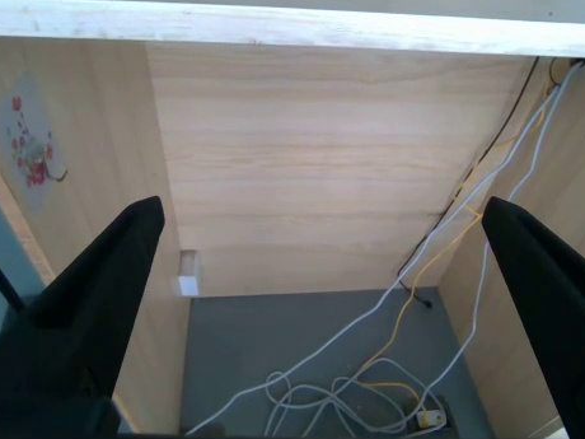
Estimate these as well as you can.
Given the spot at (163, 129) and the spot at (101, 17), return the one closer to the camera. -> the spot at (101, 17)
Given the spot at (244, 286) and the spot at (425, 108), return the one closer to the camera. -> the spot at (425, 108)
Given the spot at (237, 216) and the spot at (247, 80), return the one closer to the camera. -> the spot at (247, 80)
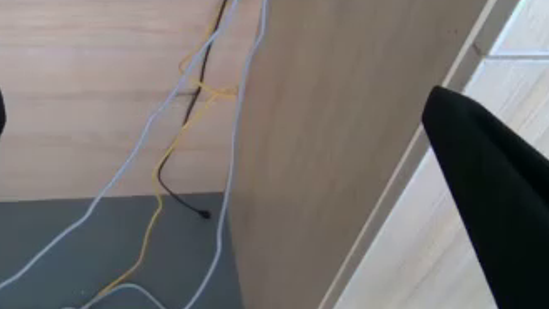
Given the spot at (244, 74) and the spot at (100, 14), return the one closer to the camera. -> the spot at (100, 14)
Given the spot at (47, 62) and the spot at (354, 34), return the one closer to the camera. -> the spot at (354, 34)
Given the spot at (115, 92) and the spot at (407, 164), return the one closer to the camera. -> the spot at (407, 164)
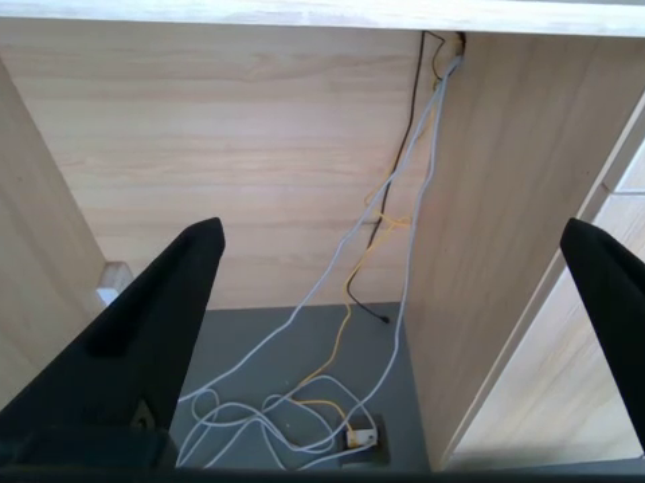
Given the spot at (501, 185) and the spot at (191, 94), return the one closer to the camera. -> the spot at (501, 185)
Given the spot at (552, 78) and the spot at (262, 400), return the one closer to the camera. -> the spot at (552, 78)
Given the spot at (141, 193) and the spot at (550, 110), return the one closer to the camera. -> the spot at (550, 110)
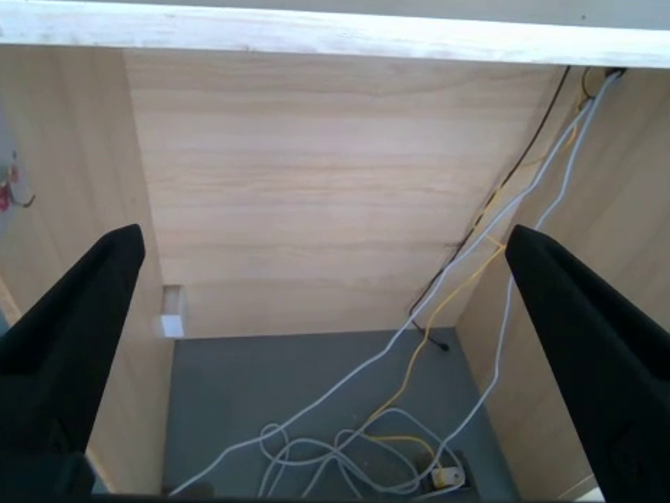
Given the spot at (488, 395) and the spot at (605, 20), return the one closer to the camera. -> the spot at (605, 20)
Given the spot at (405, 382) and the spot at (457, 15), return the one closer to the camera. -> the spot at (457, 15)
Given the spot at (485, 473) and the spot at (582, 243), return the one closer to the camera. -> the spot at (582, 243)
